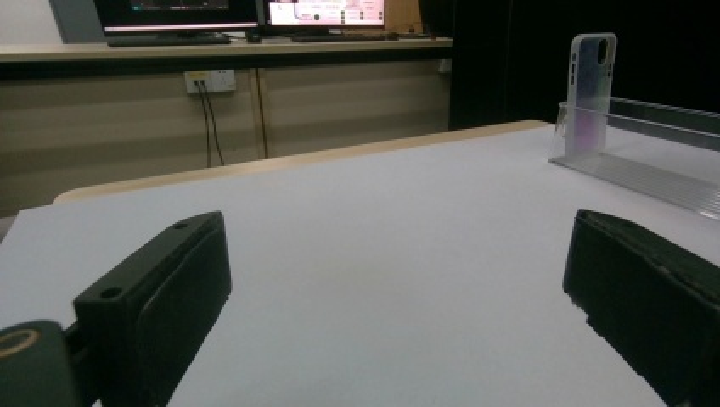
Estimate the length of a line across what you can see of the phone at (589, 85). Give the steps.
Real size ≈ 13.7 cm
Edge pixels: (584, 151), (594, 34)
Size in the image = √((594 - 584)² + (151 - 34)²) = 117 px
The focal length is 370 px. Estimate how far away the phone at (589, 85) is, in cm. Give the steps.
Distance = focal length × real size / size in the image = 370 × 13.7 / 117 = 43.3 cm
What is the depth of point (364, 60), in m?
1.23
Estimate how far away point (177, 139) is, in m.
1.35
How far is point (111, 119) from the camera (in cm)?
122.2
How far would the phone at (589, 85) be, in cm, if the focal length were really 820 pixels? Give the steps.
Distance = focal length × real size / size in the image = 820 × 13.7 / 117 = 96.0 cm
